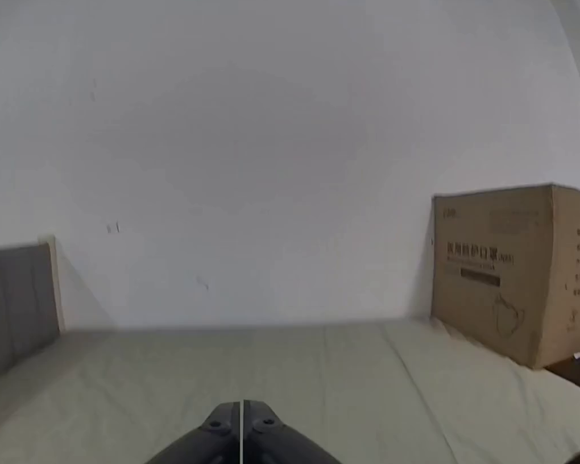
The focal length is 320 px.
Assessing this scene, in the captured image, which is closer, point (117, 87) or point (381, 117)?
point (117, 87)

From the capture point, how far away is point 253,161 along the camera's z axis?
1.16 metres

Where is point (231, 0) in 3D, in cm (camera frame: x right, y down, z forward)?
(-20.0, -97.9, 113.4)

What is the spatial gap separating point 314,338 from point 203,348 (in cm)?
35.8

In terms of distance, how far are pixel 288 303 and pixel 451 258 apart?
652 mm

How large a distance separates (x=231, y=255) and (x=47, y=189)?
78.0cm

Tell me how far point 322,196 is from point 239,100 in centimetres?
47.1

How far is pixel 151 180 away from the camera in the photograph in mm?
1092

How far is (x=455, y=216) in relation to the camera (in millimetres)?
1134

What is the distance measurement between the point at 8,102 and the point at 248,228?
3.923 feet

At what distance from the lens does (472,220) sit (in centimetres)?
103.3

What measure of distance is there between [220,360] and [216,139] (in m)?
0.76

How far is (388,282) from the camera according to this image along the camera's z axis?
1251 millimetres

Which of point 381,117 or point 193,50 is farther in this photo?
point 381,117

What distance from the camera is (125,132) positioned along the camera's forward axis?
107.1cm

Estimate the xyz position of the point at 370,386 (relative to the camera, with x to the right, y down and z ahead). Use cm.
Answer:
(19.4, 34.6, 67.2)

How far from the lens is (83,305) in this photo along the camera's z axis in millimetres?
1045

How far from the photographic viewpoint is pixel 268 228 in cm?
117.0

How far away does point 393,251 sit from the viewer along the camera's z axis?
1253 mm

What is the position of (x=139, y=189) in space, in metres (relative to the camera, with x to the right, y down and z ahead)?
(-0.539, -0.167, 1.085)
